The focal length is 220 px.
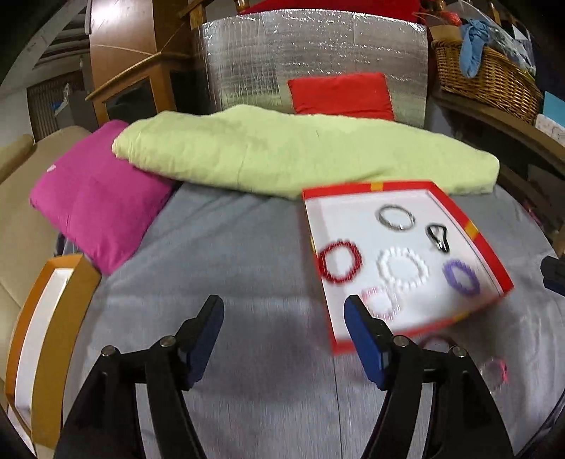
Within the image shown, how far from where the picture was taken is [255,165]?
1.150ft

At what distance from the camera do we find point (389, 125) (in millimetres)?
451

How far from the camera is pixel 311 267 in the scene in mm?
272

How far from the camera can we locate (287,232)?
327 millimetres

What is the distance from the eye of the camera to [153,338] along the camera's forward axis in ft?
0.687

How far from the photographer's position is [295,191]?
371mm

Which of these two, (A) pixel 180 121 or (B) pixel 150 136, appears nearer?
(B) pixel 150 136

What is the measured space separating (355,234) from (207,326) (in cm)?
25.8

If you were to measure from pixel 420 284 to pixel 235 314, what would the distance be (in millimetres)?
223

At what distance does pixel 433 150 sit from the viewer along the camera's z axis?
374 mm

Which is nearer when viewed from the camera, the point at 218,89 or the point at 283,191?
the point at 283,191

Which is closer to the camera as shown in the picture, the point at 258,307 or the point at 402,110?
the point at 258,307

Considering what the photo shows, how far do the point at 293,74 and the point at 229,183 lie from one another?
2.293 feet

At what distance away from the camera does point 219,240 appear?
0.328 meters

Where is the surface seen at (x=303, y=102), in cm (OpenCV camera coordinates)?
(8.7, -56.1, 74.1)

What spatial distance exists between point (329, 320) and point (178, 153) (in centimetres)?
35.7

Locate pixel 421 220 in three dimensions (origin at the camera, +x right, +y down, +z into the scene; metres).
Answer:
(0.232, -0.036, 0.305)

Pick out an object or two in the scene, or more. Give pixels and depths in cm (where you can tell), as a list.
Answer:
- green blanket [300,155]: 36.9 cm
- pale pink bracelet [380,302]
